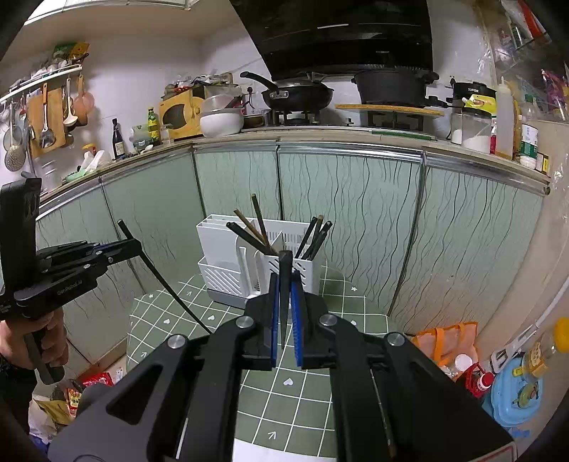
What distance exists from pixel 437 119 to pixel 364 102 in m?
0.402

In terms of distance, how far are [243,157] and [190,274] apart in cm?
64.9

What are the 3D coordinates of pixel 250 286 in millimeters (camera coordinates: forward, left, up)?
(413, 62, -115)

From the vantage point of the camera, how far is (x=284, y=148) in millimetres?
666

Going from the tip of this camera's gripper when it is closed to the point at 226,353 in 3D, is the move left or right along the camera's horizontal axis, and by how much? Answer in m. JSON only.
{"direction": "left", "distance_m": 0.019}

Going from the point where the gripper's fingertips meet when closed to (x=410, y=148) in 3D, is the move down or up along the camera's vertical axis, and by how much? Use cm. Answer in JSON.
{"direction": "up", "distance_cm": 23.9}

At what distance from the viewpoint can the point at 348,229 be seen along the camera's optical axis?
0.670m

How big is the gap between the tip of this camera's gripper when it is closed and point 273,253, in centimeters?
22.6

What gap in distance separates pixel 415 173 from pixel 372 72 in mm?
429

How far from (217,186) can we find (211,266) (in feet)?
1.871

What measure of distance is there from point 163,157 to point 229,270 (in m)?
0.658

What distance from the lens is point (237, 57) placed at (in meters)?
1.148

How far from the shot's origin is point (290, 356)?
342mm

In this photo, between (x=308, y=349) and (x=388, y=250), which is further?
(x=388, y=250)

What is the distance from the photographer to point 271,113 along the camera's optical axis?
1083 mm

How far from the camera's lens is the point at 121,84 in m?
0.844

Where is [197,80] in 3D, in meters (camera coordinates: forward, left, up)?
(0.917, 0.455, 0.790)

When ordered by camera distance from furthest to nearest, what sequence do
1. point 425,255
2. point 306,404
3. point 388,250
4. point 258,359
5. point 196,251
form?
point 196,251 → point 388,250 → point 425,255 → point 306,404 → point 258,359

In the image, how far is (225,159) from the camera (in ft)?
2.674

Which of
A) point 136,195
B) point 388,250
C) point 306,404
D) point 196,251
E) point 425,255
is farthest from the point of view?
point 196,251

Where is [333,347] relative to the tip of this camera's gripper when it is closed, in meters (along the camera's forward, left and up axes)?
(-0.061, -0.017, -0.006)

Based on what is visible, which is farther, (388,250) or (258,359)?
(388,250)

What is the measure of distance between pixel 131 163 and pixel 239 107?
18.98 inches

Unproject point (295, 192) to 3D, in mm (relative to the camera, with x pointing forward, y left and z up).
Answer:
(716, -43, 116)

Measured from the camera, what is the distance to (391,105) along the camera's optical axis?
612 millimetres

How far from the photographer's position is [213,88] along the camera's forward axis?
984 millimetres

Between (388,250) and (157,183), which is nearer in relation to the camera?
(388,250)
